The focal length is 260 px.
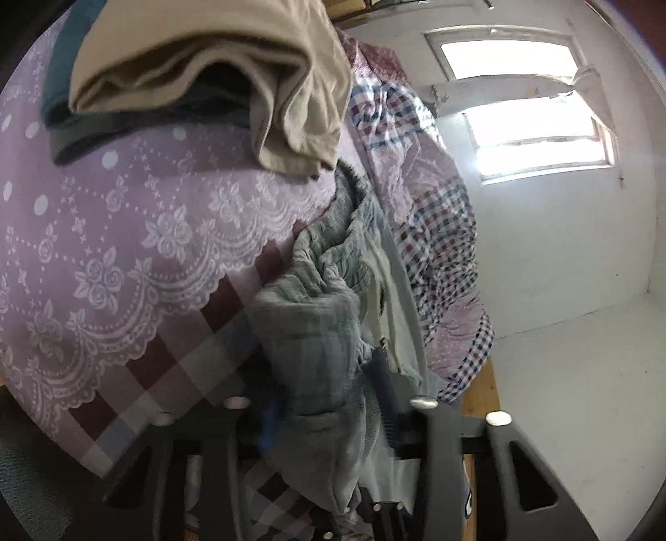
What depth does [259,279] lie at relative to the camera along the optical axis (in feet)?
0.523

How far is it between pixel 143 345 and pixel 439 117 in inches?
56.78

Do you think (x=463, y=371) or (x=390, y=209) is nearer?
(x=390, y=209)

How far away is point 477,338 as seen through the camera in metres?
1.061

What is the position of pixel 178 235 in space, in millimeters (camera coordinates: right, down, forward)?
(-75, -27, 112)

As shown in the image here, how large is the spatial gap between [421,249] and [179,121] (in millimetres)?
826

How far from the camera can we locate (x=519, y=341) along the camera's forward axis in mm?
1511

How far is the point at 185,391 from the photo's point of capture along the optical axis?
118 mm

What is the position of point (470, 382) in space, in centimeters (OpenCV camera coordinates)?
(67.2, 43.9, 101.7)

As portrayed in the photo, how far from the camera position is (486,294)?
1.502m

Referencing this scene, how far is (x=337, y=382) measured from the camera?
0.107 metres

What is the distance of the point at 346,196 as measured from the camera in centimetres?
28.8

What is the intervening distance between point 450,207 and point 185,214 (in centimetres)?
100.0

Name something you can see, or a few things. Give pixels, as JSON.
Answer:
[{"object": "folded beige garment", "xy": [207, 62]}]

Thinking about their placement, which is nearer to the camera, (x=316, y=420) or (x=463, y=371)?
(x=316, y=420)

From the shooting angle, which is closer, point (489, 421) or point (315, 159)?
point (489, 421)

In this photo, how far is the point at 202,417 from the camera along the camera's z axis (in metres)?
0.070

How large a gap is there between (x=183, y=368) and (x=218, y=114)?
0.147 metres
